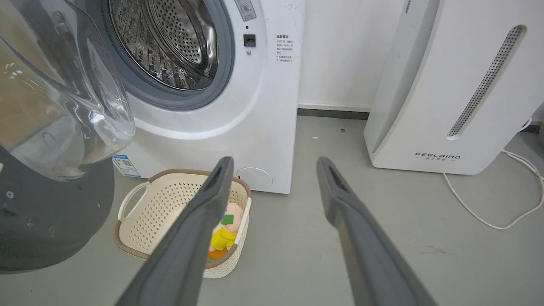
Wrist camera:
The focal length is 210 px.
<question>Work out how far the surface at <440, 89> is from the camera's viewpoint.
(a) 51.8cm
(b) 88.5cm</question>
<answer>(a) 51.8cm</answer>
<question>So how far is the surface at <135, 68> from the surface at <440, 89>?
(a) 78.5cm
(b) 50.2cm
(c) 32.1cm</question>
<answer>(a) 78.5cm</answer>
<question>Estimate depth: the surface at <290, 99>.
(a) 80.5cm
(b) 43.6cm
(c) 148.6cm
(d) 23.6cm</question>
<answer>(b) 43.6cm</answer>
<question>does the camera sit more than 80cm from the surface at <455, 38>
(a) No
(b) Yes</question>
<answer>(a) No</answer>
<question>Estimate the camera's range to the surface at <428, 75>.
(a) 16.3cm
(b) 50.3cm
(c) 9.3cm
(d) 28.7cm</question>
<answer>(b) 50.3cm</answer>
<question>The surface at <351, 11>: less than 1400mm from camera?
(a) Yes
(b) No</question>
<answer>(a) Yes</answer>
